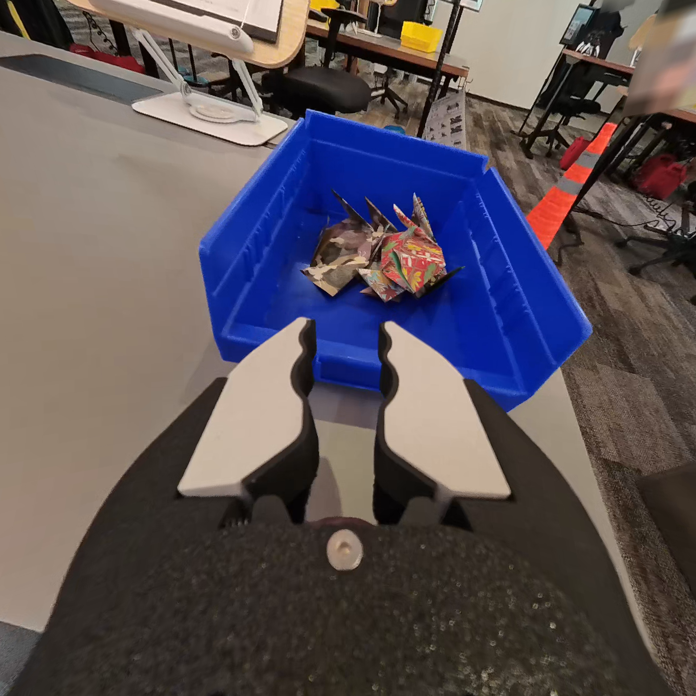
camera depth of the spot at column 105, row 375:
7.9 inches
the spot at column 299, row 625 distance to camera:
1.6 inches
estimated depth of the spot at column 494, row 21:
167.0 inches
